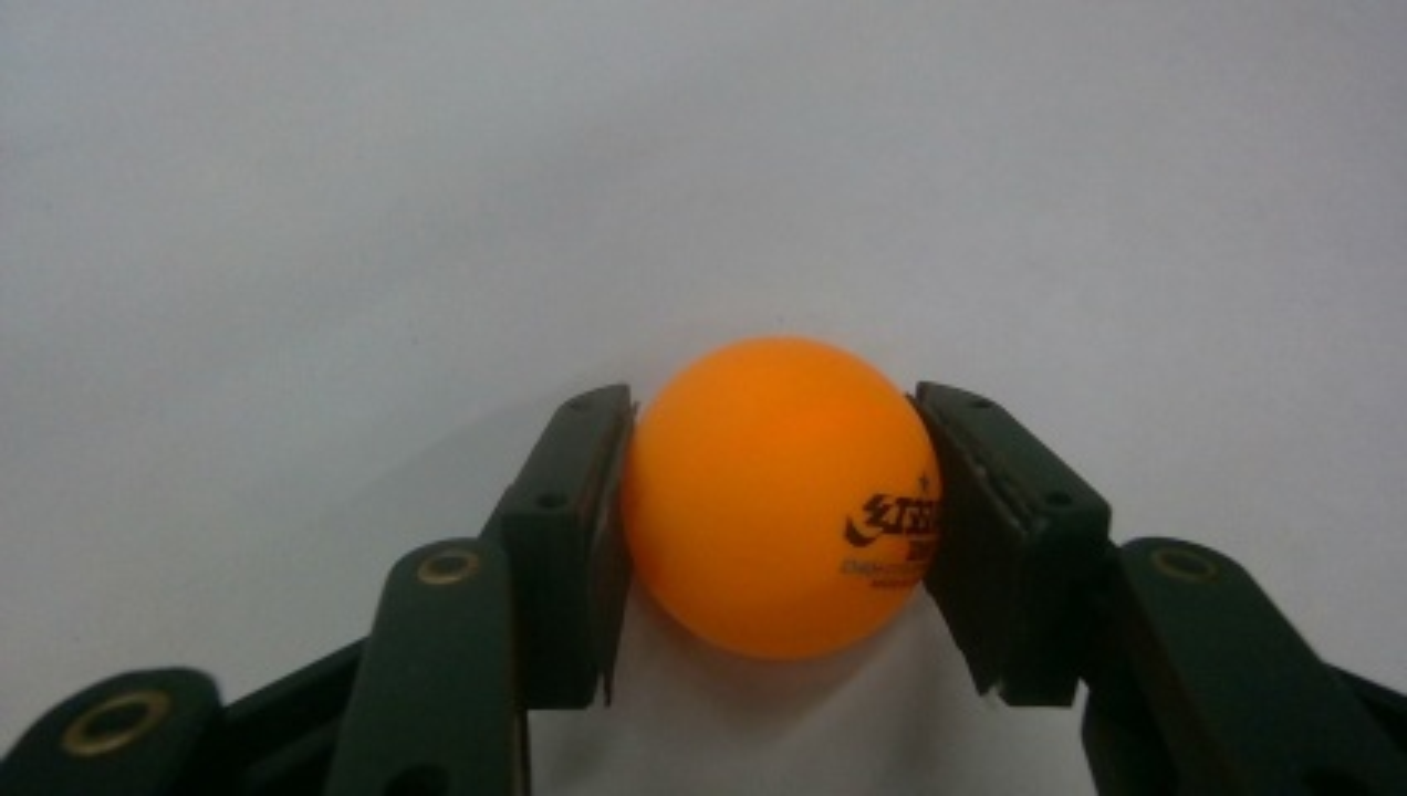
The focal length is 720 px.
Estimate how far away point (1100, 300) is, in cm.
13.7
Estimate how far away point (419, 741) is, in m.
0.05
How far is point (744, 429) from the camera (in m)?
0.07
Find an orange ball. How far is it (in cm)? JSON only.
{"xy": [778, 489], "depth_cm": 6.8}
